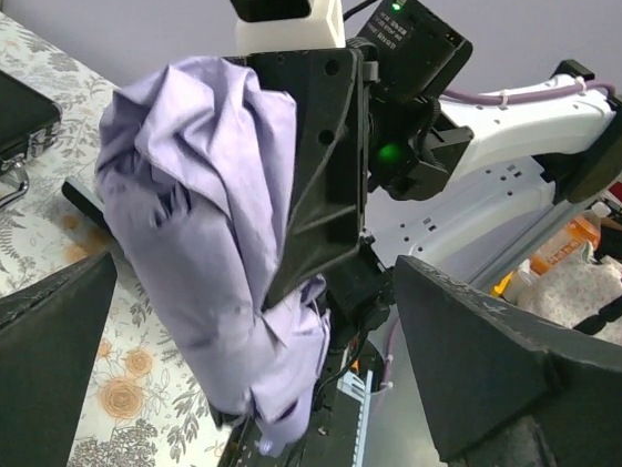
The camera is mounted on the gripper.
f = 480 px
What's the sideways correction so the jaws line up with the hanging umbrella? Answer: 0.011 m left.
